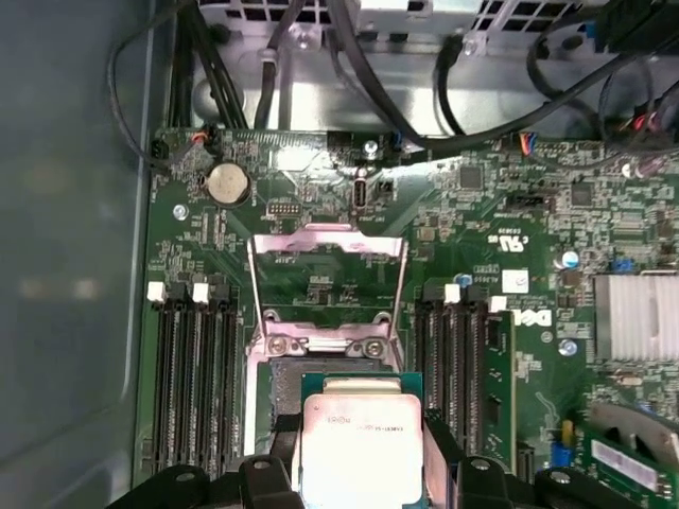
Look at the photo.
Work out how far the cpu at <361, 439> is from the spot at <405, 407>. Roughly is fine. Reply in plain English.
~2 centimeters

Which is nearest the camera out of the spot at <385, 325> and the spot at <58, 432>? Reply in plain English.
The spot at <58, 432> is the nearer one.

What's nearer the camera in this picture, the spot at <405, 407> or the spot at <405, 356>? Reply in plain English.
The spot at <405, 407> is closer.

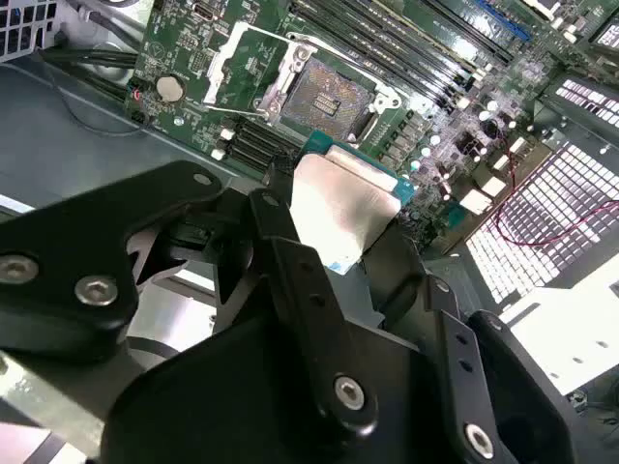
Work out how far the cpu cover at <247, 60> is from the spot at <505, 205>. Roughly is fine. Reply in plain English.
~24 centimeters

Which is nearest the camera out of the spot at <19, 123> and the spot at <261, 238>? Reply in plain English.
The spot at <261, 238> is the nearer one.

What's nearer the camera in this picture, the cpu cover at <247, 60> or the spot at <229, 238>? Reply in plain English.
The spot at <229, 238> is closer.

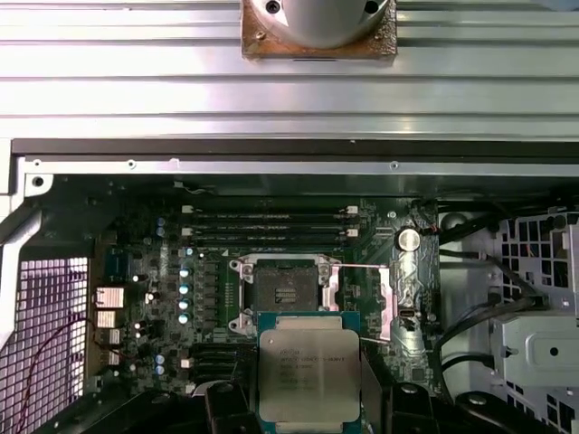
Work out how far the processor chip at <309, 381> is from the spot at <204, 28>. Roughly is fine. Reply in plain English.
~36 centimeters

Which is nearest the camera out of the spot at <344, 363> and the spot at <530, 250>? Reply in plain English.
The spot at <344, 363> is the nearer one.

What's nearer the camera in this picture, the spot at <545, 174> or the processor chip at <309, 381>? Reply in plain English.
The processor chip at <309, 381> is closer.

